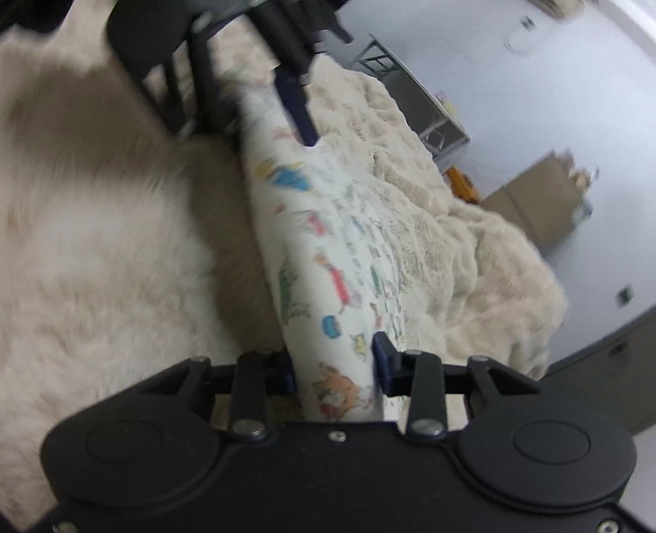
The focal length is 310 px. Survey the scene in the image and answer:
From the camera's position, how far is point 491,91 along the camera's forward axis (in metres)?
1.669

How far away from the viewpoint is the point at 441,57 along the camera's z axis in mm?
1864

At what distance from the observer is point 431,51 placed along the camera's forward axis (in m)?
1.904

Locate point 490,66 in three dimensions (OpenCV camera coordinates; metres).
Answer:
(1.102, -1.470, 1.640)

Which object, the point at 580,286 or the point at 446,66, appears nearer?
the point at 580,286

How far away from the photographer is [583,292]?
1.390 m

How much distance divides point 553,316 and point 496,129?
5.484 feet

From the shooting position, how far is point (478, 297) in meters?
0.535

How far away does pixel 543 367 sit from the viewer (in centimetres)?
58.9

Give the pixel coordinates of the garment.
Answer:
(315, 246)

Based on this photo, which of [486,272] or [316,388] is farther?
[486,272]

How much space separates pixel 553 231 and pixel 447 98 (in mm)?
1286

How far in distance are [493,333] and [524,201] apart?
113.9 centimetres

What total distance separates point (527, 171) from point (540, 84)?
873 mm

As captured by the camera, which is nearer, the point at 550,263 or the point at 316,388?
the point at 316,388

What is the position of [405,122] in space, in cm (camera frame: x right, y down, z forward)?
(28.6, -62.7, 117.8)

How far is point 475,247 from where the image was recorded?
58.6cm

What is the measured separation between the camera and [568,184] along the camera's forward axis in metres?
1.135
